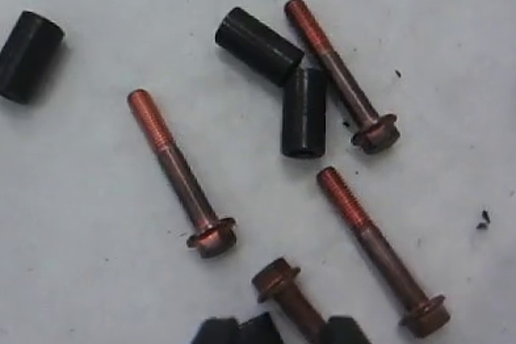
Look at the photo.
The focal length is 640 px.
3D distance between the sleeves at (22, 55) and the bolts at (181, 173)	3 in
